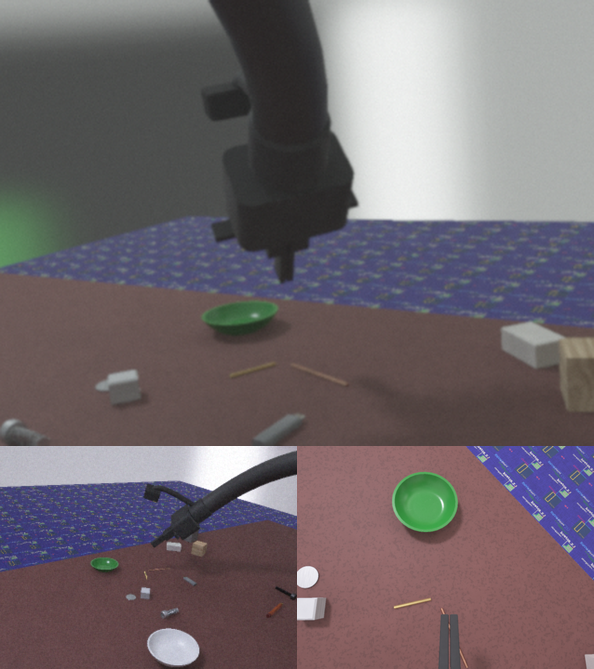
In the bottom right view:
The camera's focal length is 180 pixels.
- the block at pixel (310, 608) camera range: 186 mm.
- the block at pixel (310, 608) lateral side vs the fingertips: Left.
